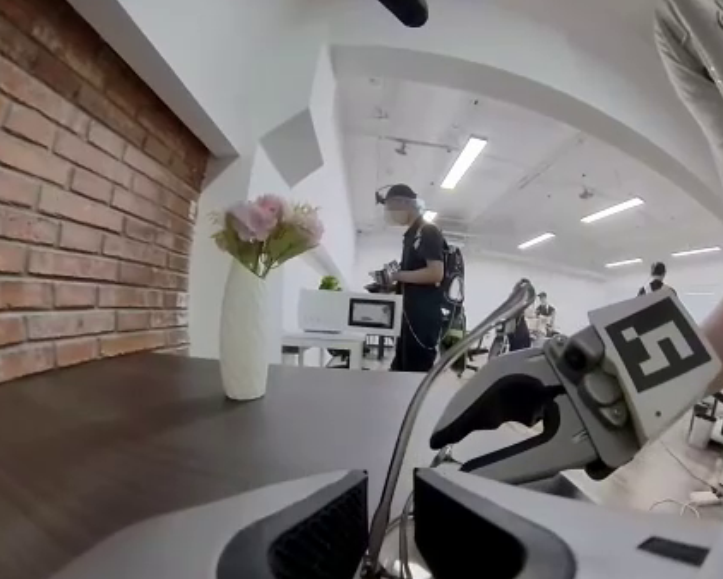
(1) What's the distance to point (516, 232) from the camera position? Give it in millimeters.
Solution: Around 4832 mm
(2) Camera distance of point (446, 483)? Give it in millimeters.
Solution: Around 76 mm
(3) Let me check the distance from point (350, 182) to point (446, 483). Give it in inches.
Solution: Around 182.1 in
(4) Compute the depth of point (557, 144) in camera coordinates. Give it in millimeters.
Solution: Around 2570 mm
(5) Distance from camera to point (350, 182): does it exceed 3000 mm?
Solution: Yes
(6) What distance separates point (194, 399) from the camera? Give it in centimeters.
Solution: Around 32.1 cm
